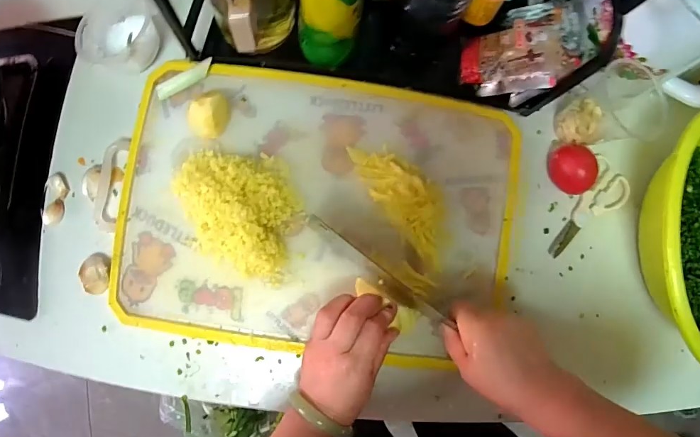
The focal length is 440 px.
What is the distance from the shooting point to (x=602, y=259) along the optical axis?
0.484 meters

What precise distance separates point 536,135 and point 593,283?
20.0 cm

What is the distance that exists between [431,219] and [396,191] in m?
0.044

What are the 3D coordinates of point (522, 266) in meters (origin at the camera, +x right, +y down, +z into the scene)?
(0.200, 0.054, 0.477)

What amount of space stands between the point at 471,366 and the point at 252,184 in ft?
0.892

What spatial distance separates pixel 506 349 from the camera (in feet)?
1.099

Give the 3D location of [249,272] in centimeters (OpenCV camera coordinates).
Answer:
(-10.4, 5.4, 43.7)

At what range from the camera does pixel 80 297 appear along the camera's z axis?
44.7 centimetres

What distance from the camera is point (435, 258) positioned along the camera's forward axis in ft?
1.504

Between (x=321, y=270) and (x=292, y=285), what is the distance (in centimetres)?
3.5

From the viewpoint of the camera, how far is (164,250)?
442 millimetres

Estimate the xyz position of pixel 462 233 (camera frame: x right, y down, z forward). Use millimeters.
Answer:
(122, 16, 465)

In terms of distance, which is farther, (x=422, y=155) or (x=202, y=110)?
(x=422, y=155)

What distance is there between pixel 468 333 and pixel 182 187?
31.2 centimetres

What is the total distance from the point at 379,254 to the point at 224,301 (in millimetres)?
172

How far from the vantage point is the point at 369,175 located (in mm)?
454

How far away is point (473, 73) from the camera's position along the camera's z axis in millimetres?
460

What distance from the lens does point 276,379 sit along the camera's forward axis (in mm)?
453

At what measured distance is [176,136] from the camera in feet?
1.457
